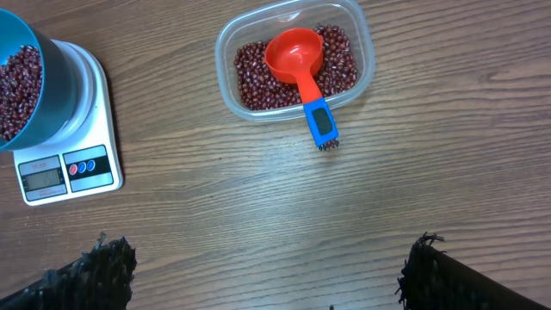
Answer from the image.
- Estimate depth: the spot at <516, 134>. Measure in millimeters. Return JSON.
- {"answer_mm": 311}
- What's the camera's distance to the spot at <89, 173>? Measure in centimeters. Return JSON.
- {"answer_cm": 37.9}
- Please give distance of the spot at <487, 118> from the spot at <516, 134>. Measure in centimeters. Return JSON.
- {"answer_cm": 3.4}
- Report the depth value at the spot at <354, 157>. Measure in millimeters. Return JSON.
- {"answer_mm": 339}
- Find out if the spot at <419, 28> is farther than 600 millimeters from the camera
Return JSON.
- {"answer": false}
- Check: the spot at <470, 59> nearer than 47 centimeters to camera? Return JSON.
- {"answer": true}
